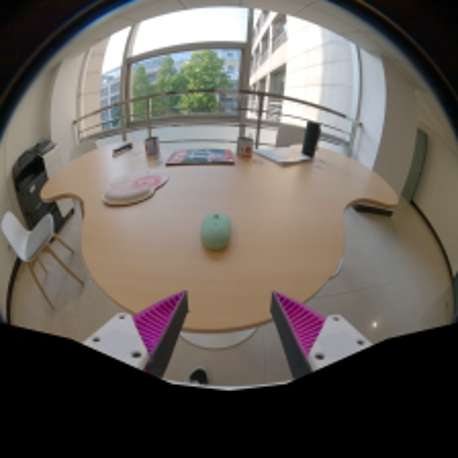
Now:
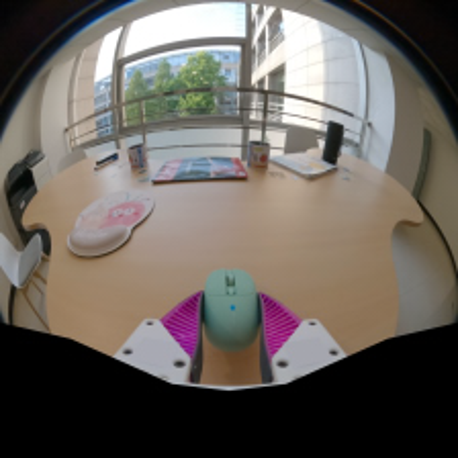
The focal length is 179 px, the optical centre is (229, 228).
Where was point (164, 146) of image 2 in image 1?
[168, 140]
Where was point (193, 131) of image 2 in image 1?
[194, 128]
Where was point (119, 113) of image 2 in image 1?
[127, 109]
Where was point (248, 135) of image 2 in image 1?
[244, 133]
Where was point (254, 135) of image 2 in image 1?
[249, 133]
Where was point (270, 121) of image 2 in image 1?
[264, 120]
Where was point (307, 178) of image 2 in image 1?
[281, 165]
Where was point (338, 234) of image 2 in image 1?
[294, 197]
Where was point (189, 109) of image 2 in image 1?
[191, 106]
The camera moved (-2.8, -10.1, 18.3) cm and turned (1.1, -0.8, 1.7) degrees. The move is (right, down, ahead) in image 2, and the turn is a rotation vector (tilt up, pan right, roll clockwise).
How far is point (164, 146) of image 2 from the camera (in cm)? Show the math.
Match in image 1: (168, 140)
Lens distortion: too large to triangulate
Depth by eye: about 177.8 cm
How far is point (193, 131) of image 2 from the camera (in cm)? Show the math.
Match in image 1: (194, 128)
Lens distortion: too large to triangulate
Depth by eye: about 170.8 cm
